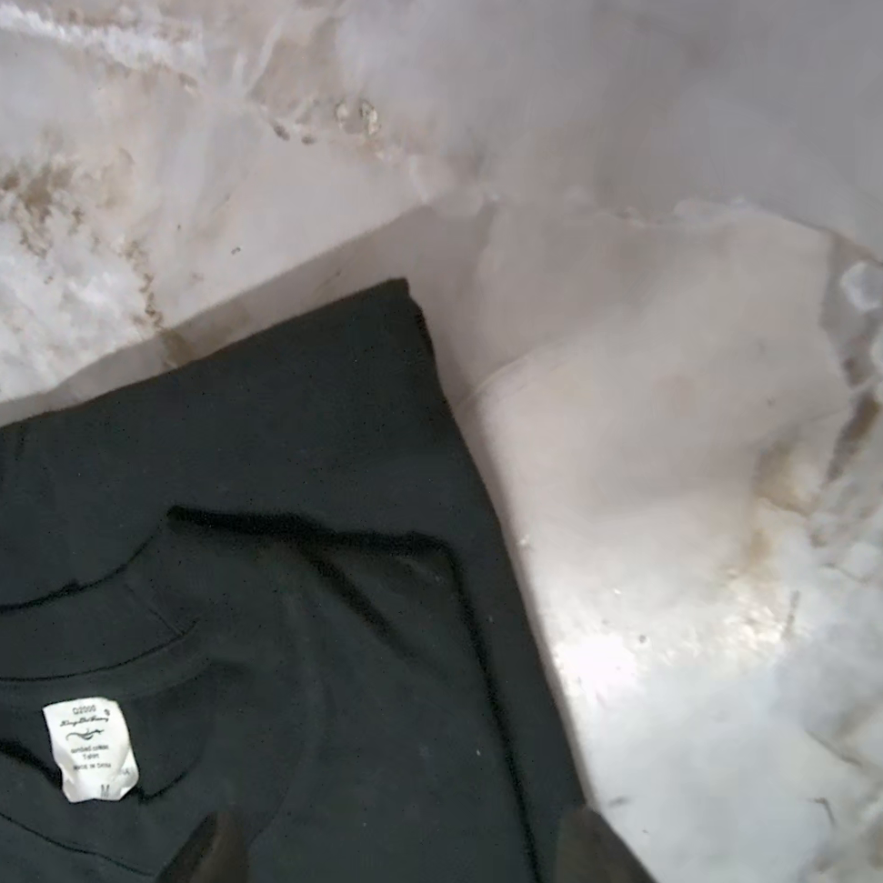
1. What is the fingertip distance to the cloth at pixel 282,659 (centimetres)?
7.1 centimetres
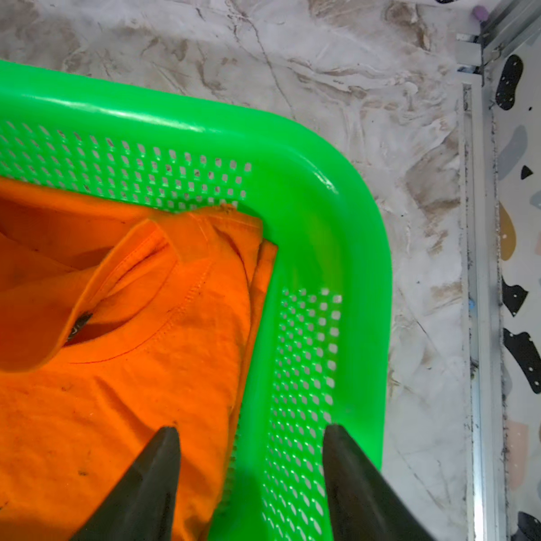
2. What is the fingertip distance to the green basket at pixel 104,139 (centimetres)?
13.6 centimetres
